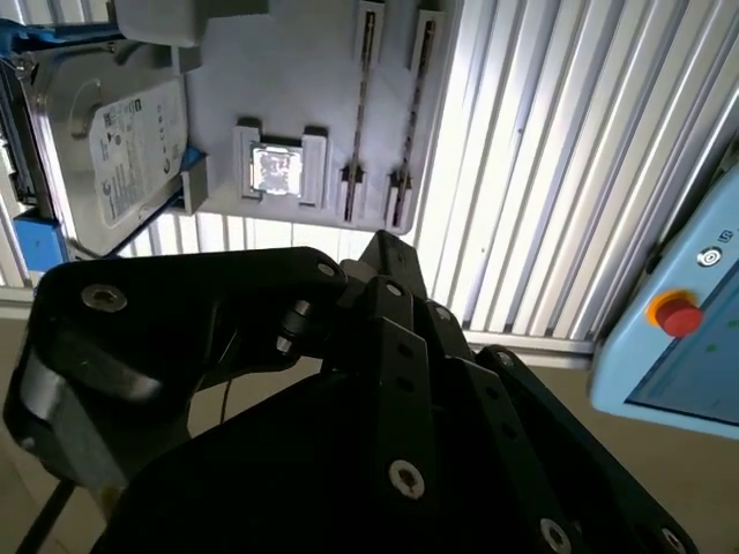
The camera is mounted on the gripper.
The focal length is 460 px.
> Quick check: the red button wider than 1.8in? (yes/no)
no
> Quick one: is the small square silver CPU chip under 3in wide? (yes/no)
yes
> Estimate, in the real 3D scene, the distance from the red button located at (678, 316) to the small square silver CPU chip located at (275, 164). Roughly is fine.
13in
